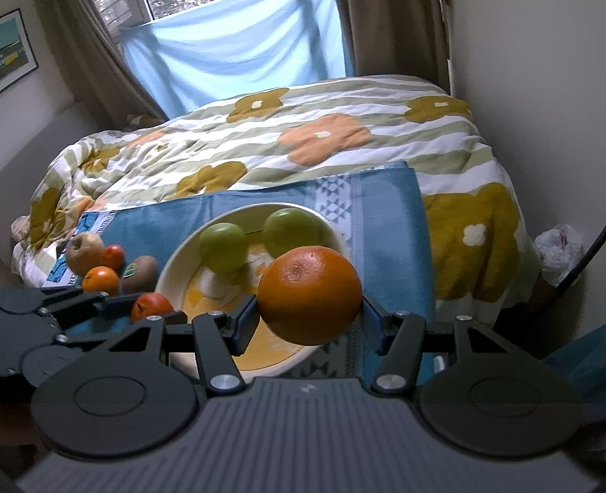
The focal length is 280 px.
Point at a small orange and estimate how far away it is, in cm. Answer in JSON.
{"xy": [310, 290], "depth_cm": 11.8}
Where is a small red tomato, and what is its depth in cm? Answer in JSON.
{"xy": [150, 303], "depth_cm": 18.5}
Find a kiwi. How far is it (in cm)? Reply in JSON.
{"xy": [139, 276], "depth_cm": 28.7}
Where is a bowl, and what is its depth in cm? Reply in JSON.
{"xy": [186, 283], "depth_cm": 29.2}
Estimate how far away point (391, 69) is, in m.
1.194
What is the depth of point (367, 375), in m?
0.198
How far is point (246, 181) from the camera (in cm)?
75.7
